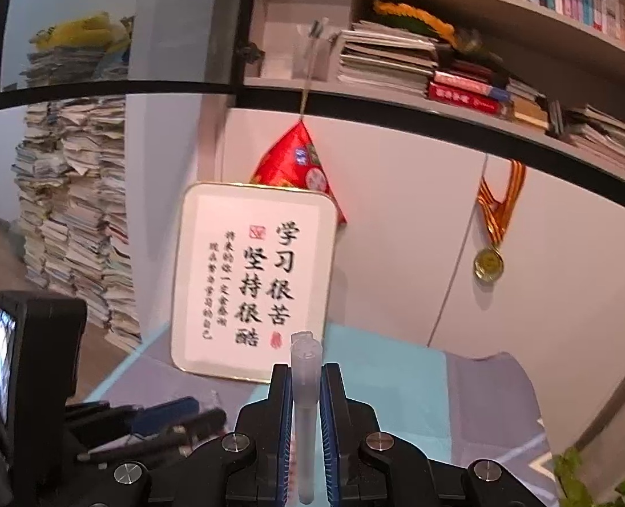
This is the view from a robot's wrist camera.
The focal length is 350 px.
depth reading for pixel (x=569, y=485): 439 mm
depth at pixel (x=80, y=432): 152 mm
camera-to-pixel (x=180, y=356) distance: 413 mm
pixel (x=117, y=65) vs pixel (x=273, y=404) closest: pixel (x=273, y=404)
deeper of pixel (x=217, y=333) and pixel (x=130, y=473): pixel (x=217, y=333)
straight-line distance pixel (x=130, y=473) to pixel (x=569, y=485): 781 mm
